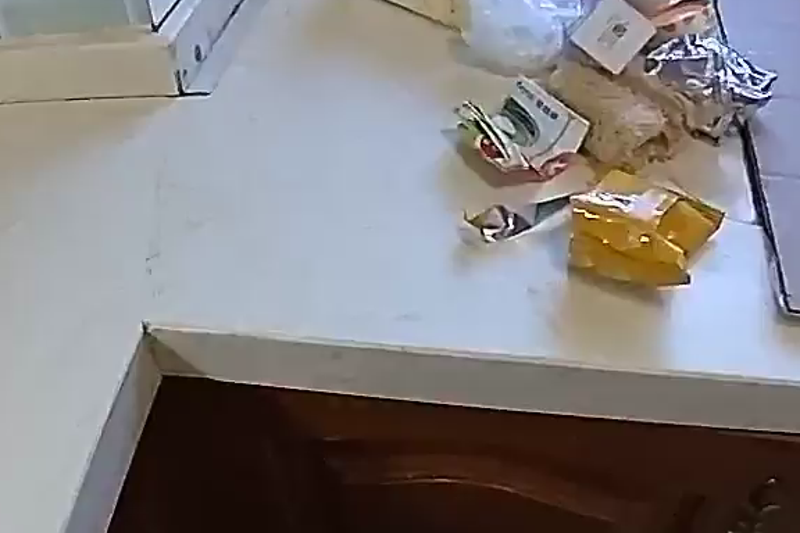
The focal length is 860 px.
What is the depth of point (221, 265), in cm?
46.3
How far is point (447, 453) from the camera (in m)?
0.50
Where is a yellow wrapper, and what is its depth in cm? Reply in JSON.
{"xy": [638, 229], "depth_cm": 42.1}
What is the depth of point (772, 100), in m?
0.54
